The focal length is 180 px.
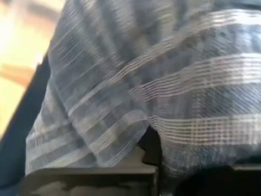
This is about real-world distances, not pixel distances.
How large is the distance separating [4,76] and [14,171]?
0.213 m

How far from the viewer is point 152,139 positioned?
76 millimetres

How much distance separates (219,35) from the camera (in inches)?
2.30

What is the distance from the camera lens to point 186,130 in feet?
0.204

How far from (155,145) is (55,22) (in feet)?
1.230

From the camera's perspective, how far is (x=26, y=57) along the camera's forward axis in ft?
1.153

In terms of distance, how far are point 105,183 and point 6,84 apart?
0.376 m

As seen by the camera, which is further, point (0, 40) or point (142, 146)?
point (0, 40)

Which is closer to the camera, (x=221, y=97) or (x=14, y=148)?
(x=221, y=97)

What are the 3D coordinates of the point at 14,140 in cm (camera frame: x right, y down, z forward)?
(-12.2, 4.5, 20.0)

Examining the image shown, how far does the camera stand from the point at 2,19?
0.370 m

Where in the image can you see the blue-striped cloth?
[181,129]

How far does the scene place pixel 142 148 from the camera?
7.1cm

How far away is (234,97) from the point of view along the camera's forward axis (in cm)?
5.5

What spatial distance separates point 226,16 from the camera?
59 millimetres

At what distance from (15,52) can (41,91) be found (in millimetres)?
203

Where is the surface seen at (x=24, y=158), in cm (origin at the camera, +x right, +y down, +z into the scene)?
(-11.6, 6.7, 20.8)

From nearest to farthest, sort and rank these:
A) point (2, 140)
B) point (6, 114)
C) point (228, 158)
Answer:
point (228, 158), point (2, 140), point (6, 114)
